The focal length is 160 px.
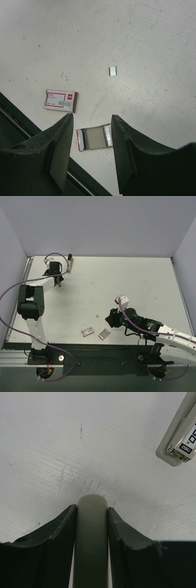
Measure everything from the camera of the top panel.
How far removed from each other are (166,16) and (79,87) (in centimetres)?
20.4

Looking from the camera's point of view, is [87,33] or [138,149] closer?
[138,149]

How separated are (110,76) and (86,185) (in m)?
0.200

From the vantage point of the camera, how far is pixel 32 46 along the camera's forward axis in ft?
1.211

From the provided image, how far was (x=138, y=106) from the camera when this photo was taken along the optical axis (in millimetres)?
273

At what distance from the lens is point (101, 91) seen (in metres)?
0.298

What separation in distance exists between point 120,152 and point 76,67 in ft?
0.813

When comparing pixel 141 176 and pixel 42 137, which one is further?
pixel 42 137

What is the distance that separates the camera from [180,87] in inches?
10.18

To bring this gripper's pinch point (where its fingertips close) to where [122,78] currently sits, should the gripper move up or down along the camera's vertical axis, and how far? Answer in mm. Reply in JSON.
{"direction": "up", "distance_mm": 54}

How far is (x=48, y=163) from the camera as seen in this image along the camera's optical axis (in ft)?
0.235

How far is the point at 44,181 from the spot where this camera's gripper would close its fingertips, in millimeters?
86

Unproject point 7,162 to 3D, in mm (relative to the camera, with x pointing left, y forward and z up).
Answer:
(25, 43, -18)

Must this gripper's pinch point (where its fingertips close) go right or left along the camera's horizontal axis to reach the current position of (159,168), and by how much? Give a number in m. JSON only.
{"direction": "right", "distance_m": 0.025}

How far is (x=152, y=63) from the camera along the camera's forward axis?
0.914 ft

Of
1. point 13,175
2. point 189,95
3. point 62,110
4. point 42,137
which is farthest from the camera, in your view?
point 62,110

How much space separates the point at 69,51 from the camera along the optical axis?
33.5 centimetres

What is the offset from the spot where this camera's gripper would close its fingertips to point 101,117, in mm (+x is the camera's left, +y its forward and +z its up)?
(-11, 141, -17)

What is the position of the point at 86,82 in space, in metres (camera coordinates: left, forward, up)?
(0.023, 0.311, 0.030)

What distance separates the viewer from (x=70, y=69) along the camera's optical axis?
1.072 feet

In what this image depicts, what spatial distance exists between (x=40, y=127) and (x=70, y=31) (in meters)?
0.211

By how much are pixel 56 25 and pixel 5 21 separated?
165 mm

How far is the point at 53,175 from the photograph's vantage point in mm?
80

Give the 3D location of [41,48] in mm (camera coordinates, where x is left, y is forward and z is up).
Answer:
(129, 360, 112)

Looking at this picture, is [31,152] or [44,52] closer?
[31,152]

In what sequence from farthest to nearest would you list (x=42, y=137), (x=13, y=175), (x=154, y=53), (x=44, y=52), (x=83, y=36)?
(x=44, y=52) → (x=83, y=36) → (x=154, y=53) → (x=42, y=137) → (x=13, y=175)

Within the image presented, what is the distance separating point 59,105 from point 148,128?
0.166 m
